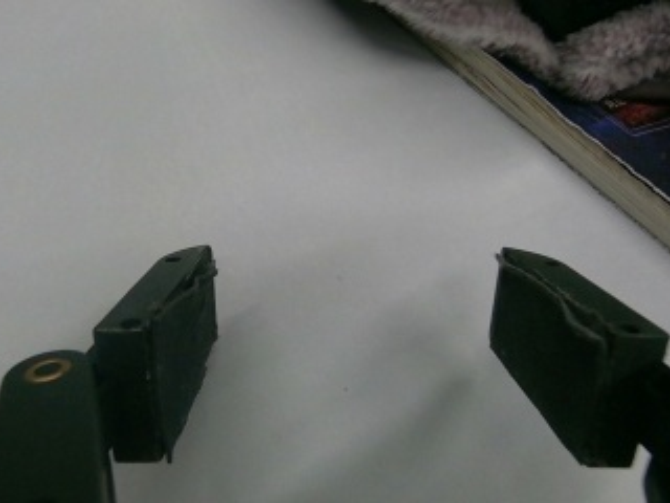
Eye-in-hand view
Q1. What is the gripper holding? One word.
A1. Nothing

Q2. How far back from the lens is the spot at x=195, y=101 in cm? Reply in plain English.
A2. The camera is 14.9 cm from the spot at x=195, y=101.

Q3. The spot at x=620, y=40 is how far from the camera in cm? Reply in plain English.
A3. That's 15.4 cm.

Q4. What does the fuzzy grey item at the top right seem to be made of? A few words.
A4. Soft, plush fabric

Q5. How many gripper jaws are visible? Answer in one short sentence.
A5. There are two gripper jaws visible.

Q6. Could you figure out which of the spot at x=63, y=277 and the spot at x=158, y=273 is farther away? Reply in plain English.
A6. The spot at x=63, y=277, I'd say.

